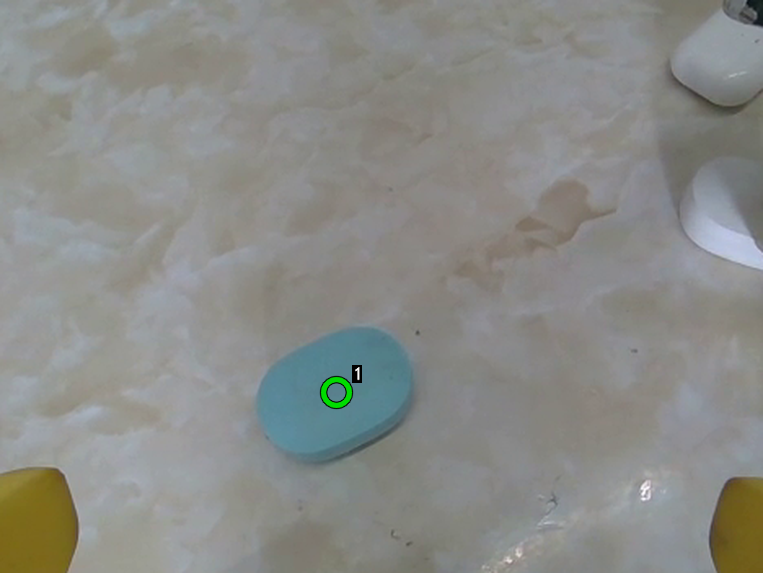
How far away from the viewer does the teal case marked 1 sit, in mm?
235 millimetres
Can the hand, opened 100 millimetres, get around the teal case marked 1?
yes
